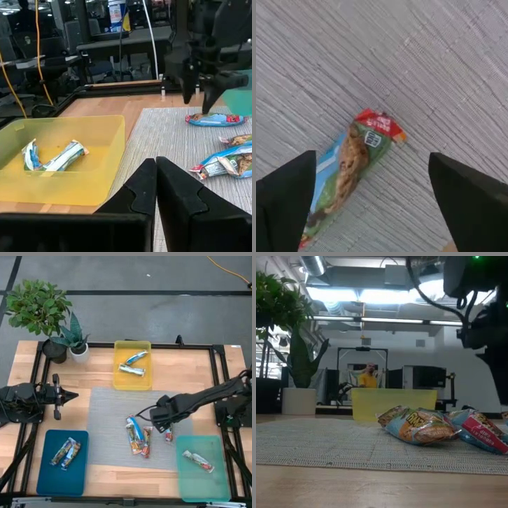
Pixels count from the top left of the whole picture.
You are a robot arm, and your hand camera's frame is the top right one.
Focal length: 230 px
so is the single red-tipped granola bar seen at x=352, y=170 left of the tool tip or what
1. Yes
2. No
1
